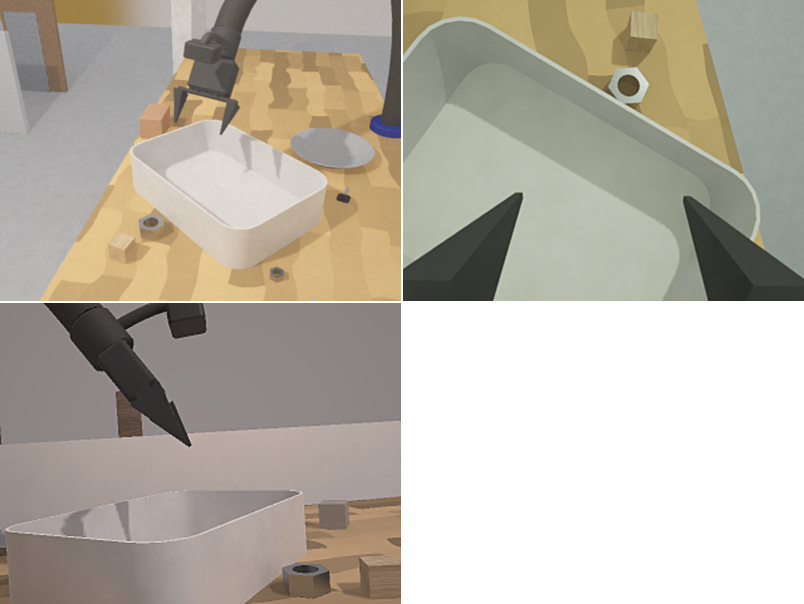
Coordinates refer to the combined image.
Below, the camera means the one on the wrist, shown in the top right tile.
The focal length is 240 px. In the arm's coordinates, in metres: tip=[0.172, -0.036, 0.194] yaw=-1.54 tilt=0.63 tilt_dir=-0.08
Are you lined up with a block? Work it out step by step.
Block: pixel (641, 31)
Spot straight below the gripper: (591, 185)
Offset right in the image ≈ 0.047 m
Offset up in the image ≈ 0.164 m
Image right, in the arm's axes = (cos(yaw), sin(yaw)) = (cos(-1.54), sin(-1.54)) = (0.031, -1.000)
Image up, in the arm's axes = (-sin(yaw), cos(yaw)) = (1.000, 0.031)
Move = offset right × image right + offset up × image up = 0.047 × (0.031, -1.000) + 0.164 × (1.000, 0.031) = (0.165, -0.042) m
New position = tip + move = (0.172, -0.036) + (0.165, -0.042) = (0.337, -0.078) m
Length of the move = √(0.165² + (-0.042)²) = 0.170 m
Lined up (within 0.02 m)? 0.170 ≥ 0.02, so no
